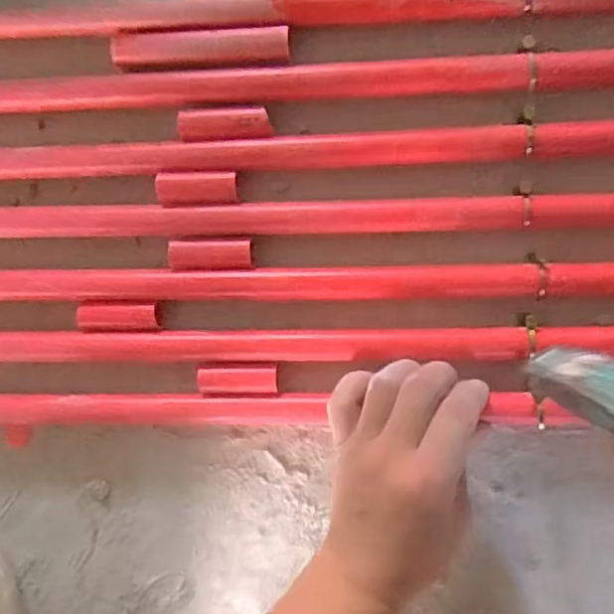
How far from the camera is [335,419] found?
1.245 feet

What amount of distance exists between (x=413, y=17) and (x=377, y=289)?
0.563 feet

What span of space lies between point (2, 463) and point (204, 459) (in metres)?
0.148

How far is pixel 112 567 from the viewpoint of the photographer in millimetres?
435

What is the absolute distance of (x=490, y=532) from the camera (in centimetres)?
41.2

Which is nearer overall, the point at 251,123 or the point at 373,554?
the point at 373,554

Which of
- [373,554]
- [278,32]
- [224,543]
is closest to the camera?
[373,554]

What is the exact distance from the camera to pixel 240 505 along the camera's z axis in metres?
0.424

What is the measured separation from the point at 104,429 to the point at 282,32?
28.9 cm

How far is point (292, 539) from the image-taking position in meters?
0.424

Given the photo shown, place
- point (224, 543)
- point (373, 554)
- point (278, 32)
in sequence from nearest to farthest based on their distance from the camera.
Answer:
1. point (373, 554)
2. point (278, 32)
3. point (224, 543)

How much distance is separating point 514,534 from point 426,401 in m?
0.133

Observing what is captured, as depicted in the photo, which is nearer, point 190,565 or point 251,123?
point 251,123

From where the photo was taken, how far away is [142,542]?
43.3 centimetres

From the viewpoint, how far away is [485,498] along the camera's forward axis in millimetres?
411

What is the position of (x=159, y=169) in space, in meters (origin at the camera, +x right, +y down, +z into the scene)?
(-0.096, -0.089, 0.397)

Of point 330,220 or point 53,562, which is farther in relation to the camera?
point 53,562

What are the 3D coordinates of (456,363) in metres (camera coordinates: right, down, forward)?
(0.095, 0.036, 0.389)

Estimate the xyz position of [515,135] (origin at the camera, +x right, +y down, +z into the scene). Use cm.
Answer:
(12.7, -10.4, 37.2)

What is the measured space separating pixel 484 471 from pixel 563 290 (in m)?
0.131

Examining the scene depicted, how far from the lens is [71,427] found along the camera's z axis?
42.7 cm

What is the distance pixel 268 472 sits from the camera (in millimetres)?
420

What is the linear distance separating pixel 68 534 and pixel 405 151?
1.160ft
